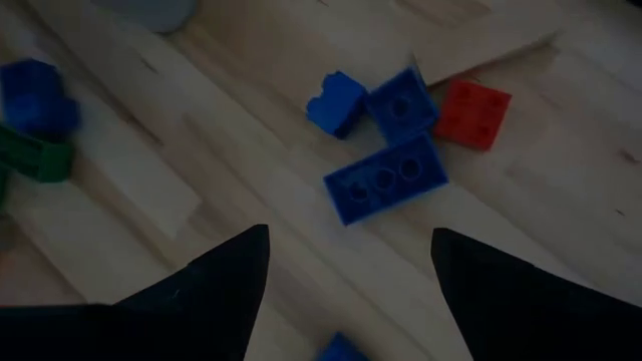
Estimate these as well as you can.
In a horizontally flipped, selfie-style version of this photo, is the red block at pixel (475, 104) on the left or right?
Left.
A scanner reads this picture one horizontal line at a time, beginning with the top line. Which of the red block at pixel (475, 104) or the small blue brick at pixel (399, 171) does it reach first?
The red block.
